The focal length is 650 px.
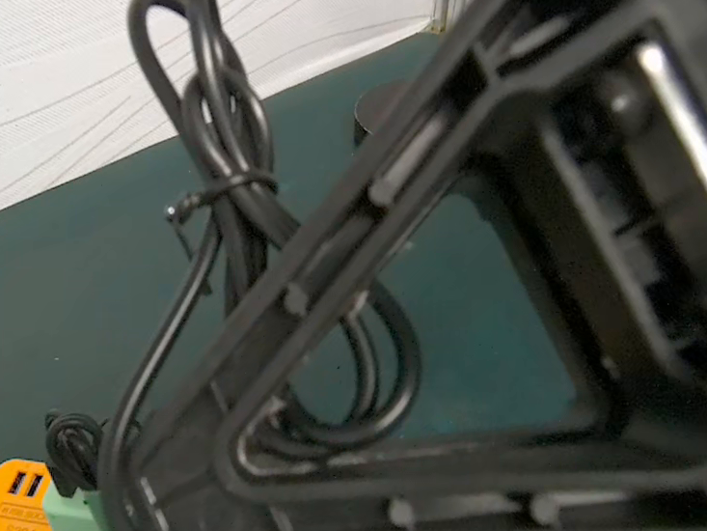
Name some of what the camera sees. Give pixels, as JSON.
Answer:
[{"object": "thin black cable", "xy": [207, 105]}]

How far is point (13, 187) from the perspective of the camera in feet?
1.688

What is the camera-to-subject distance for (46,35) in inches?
19.36

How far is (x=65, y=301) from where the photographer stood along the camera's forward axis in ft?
1.440

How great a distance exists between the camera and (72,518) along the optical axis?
263 mm

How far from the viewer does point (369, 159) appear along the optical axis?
81 mm

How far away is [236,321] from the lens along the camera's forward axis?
0.271 feet
